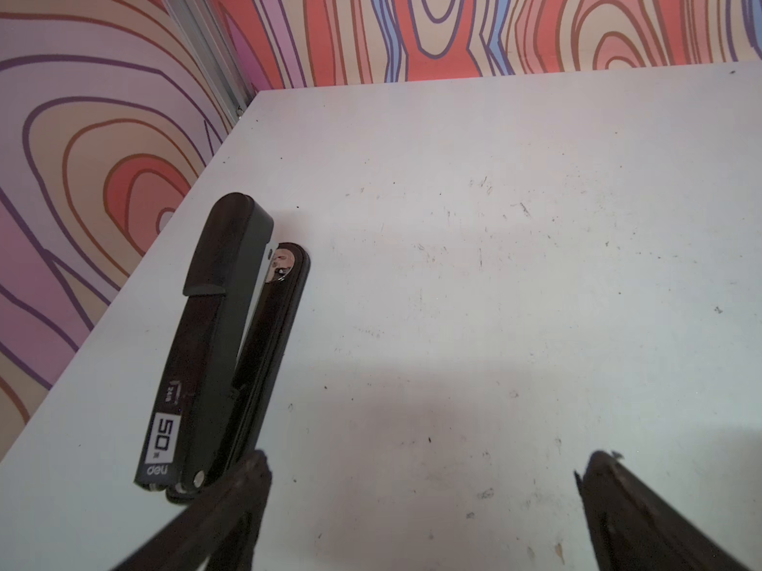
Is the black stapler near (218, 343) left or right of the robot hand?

left

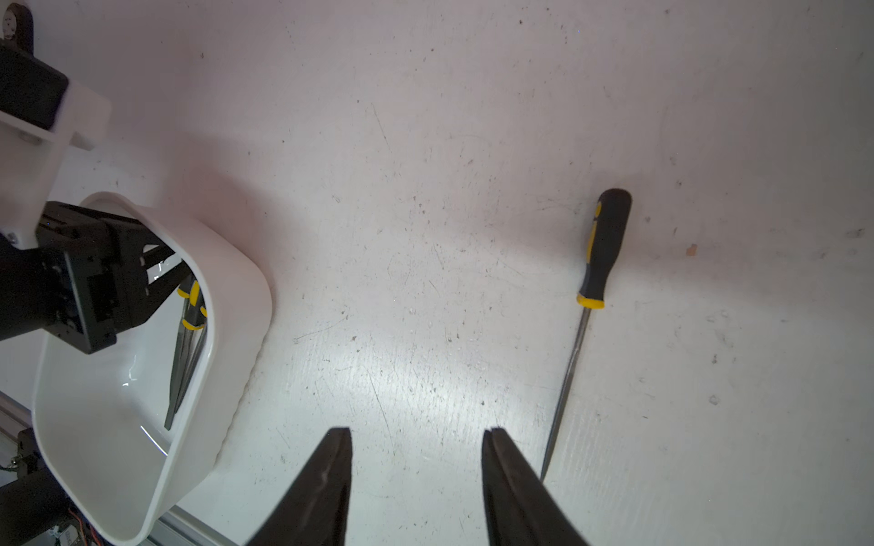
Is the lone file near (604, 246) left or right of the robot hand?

right

